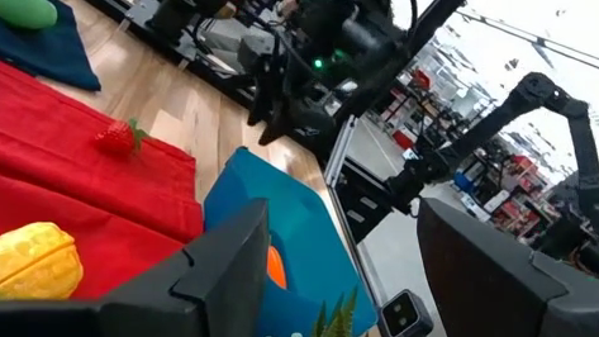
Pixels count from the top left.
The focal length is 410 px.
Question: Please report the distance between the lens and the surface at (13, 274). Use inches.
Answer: About 8.2 inches.

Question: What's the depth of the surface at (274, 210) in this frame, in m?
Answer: Somewhere near 0.485 meters.

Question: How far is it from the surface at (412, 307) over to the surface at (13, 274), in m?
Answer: ~0.387 meters

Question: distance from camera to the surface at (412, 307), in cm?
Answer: Looks like 46.6 centimeters.

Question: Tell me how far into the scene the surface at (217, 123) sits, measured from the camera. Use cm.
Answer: 62.9 centimeters.

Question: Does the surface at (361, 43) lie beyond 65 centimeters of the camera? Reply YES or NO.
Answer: NO

